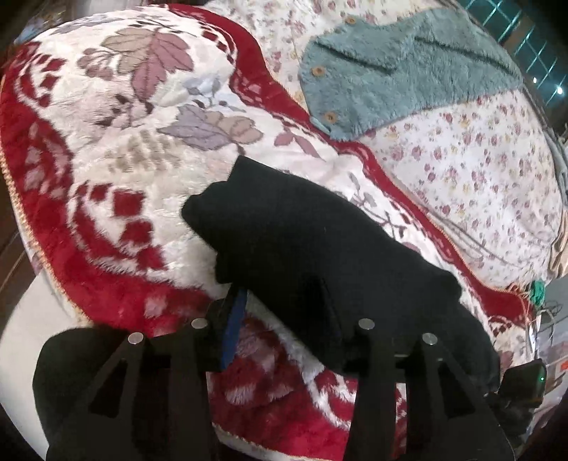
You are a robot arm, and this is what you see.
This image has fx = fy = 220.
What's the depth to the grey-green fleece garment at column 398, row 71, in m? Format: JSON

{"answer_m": 0.341}

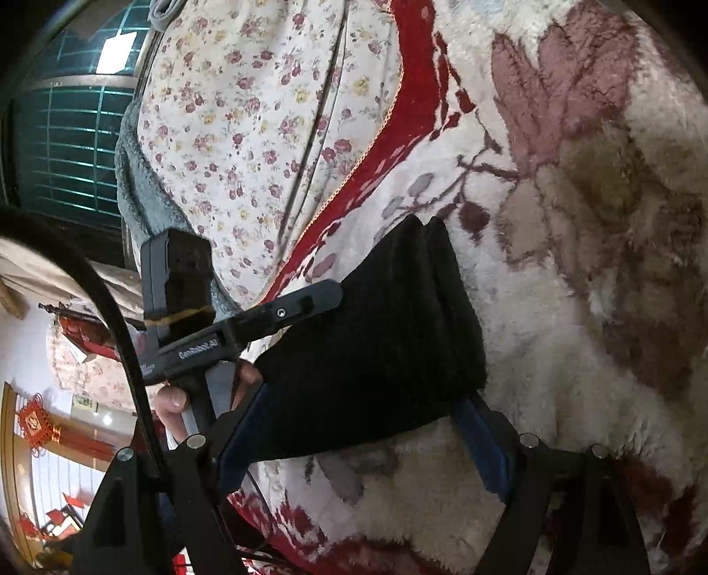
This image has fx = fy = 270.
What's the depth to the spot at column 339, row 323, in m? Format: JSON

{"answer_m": 0.152}

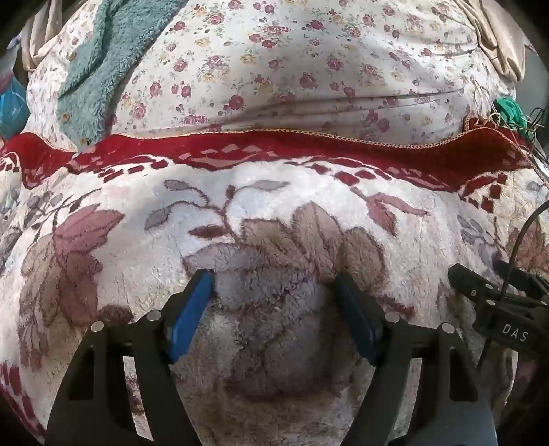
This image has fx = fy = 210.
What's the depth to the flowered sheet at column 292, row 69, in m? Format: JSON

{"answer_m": 0.269}

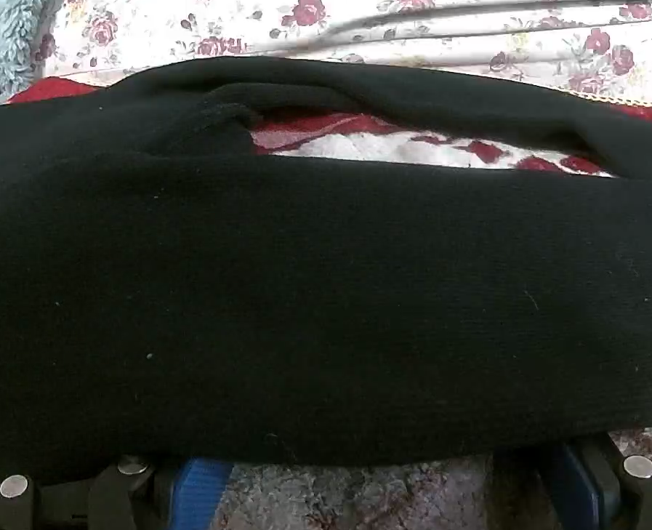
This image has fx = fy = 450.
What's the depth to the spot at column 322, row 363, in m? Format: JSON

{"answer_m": 0.094}

